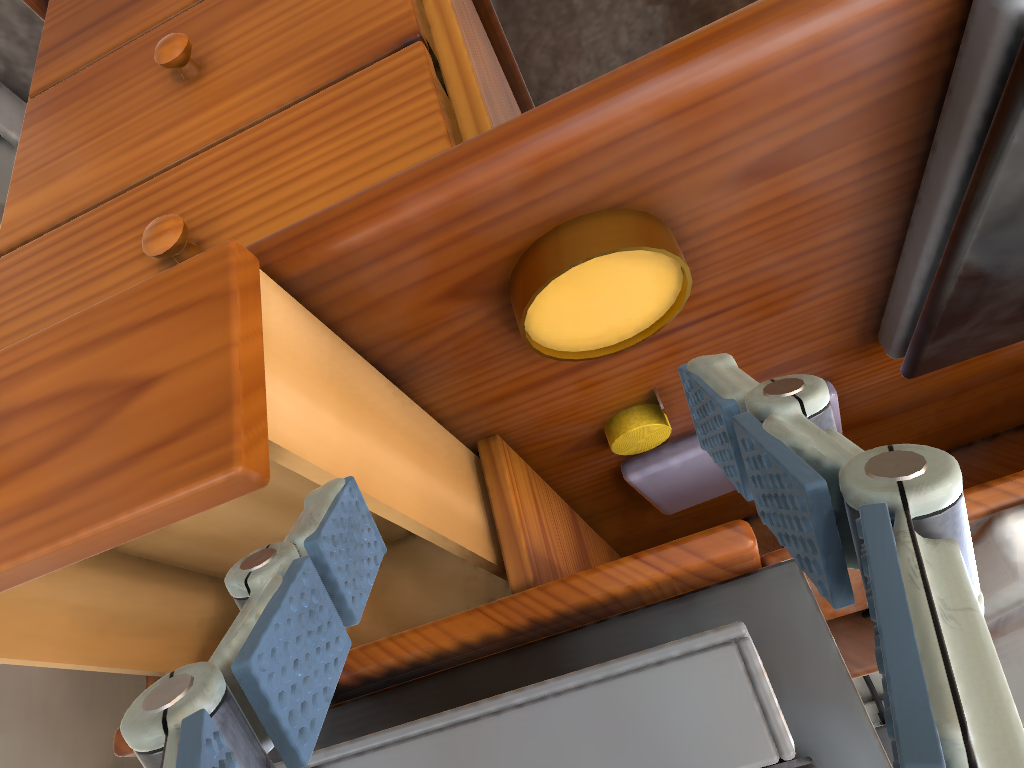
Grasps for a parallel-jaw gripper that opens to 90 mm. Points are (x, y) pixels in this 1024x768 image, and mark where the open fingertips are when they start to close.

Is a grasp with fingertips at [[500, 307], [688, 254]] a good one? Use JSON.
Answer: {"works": true}

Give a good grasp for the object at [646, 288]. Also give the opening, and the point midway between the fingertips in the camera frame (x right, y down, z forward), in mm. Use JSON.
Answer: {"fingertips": [[504, 315], [688, 241]], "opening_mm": 90, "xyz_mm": [38, -48, 317]}

